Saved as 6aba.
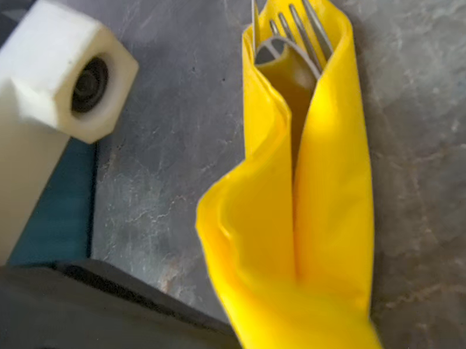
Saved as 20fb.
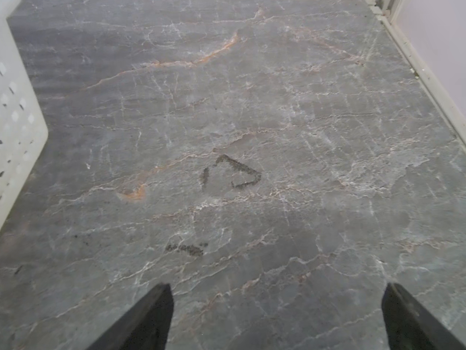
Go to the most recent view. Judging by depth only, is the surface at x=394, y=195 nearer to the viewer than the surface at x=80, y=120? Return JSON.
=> {"value": true}
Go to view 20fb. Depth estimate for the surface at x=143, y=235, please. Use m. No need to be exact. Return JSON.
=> {"value_m": 0.20}
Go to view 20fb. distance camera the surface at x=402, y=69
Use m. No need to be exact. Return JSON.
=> {"value_m": 0.26}
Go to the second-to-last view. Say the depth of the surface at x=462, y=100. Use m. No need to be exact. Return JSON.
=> {"value_m": 0.08}
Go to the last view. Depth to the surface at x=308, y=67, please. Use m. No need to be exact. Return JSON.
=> {"value_m": 0.27}
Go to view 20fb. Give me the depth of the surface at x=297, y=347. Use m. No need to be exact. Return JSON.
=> {"value_m": 0.15}
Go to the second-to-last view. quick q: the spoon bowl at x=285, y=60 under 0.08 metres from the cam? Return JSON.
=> {"value": false}
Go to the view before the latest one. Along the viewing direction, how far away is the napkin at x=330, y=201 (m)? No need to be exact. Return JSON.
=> {"value_m": 0.10}
